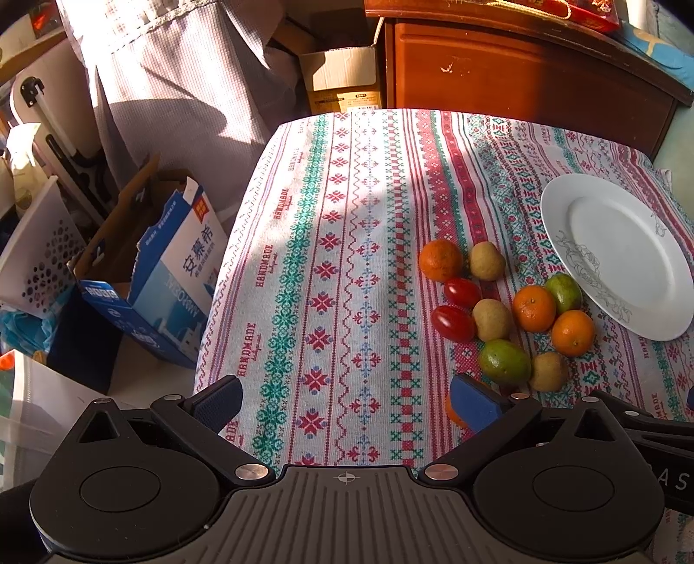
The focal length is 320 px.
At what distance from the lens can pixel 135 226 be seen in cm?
44.1

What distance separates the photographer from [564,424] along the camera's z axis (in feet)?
0.228

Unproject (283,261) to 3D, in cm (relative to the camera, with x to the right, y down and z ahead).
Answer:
(-5.2, -3.0, 25.2)

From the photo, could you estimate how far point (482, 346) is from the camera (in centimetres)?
20.3

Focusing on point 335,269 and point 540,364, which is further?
point 335,269

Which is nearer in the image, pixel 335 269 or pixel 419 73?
pixel 335 269

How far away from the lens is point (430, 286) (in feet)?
0.765

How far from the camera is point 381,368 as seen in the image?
0.200 m

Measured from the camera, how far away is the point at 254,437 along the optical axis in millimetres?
179

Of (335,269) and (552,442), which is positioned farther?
(335,269)

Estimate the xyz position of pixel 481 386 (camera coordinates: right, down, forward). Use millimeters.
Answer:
(51, 33, 113)

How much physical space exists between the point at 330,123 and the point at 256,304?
25.1cm

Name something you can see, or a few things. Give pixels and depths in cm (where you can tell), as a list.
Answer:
- green fruit (504, 362): 17.5 cm
- white perforated basket (37, 251)
- hanging cloth (174, 86): 35.9 cm
- plate (615, 256): 22.9 cm

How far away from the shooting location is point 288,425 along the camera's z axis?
184 millimetres

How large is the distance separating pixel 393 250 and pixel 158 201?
0.446m

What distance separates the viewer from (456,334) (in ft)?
0.654

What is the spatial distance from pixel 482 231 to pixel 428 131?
0.165 metres
